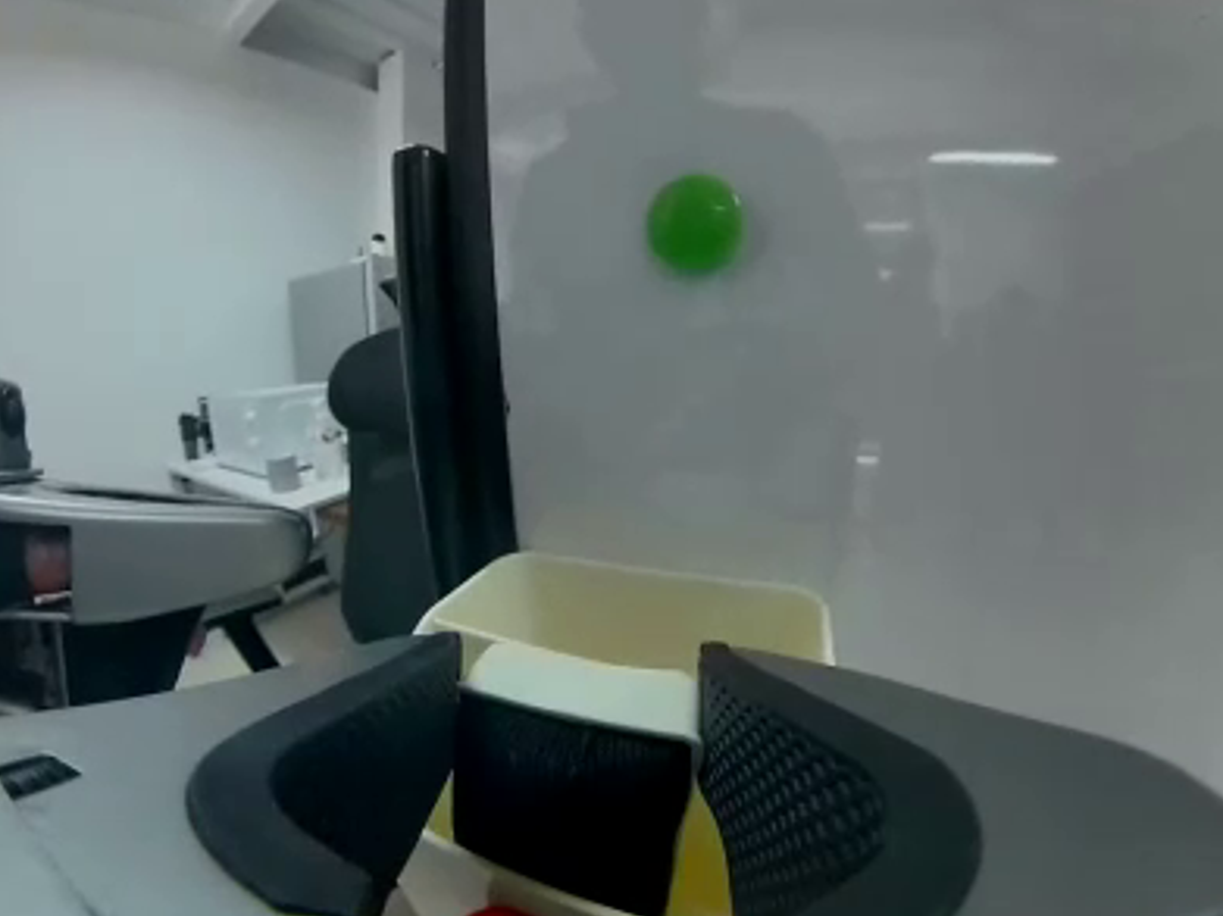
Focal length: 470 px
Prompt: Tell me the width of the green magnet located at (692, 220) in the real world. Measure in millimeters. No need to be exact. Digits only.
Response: 33

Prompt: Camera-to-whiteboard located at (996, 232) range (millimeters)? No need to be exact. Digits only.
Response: 111

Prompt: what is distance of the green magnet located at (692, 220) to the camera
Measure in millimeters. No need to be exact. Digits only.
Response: 140

